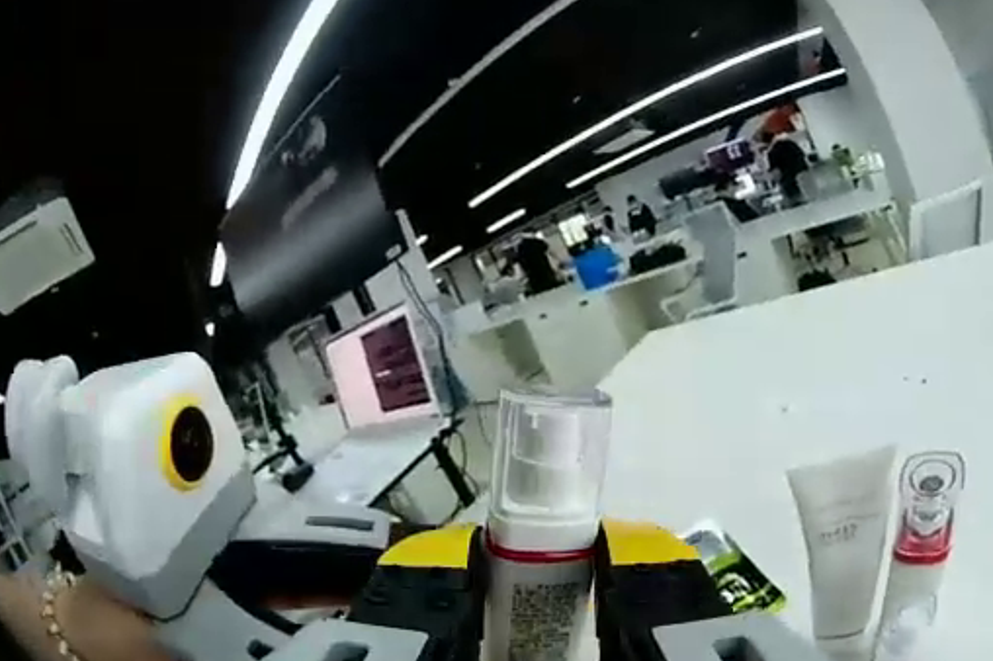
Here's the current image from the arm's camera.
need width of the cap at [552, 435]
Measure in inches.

1.1

